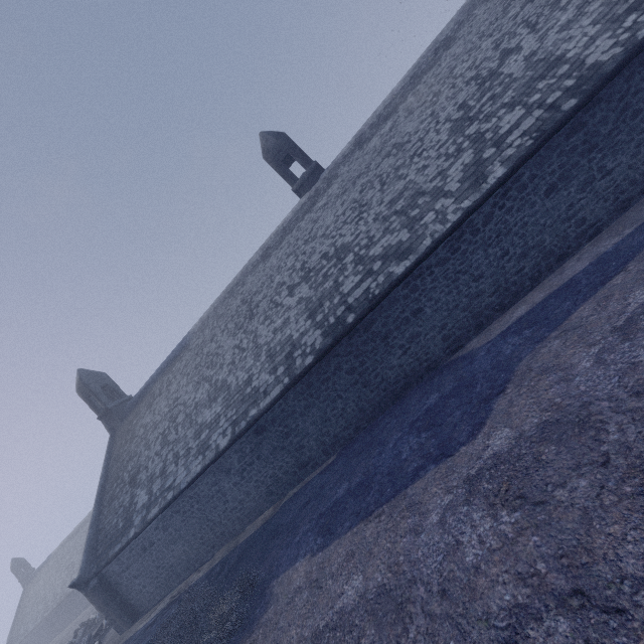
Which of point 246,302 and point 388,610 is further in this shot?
point 246,302

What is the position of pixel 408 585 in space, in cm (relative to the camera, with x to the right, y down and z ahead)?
(115, 351, 430)

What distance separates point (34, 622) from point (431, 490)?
66.9m

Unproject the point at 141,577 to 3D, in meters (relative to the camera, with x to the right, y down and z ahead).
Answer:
(-8.06, 11.39, 14.38)

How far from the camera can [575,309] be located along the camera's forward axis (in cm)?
651

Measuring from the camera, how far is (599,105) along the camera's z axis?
8.10 metres

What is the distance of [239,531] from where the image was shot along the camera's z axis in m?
12.8

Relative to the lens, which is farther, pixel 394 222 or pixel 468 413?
pixel 394 222

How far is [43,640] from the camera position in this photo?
43000 millimetres

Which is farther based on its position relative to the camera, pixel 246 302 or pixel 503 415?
pixel 246 302

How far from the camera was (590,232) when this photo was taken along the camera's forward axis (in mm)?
8578

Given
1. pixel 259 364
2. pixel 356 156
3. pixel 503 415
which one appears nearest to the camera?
pixel 503 415

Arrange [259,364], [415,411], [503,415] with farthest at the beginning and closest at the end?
[259,364], [415,411], [503,415]

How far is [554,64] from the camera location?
9.04 m

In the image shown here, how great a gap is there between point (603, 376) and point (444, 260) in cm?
561

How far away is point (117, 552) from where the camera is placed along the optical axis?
14219 millimetres

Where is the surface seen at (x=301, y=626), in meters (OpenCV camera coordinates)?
(-0.34, 5.04, 5.34)

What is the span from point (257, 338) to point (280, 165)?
9.25 metres

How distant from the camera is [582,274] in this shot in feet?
24.6

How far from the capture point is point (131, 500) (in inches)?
602

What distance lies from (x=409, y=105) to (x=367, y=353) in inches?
433

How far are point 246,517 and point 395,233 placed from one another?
473 inches

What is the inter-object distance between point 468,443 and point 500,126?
9114mm
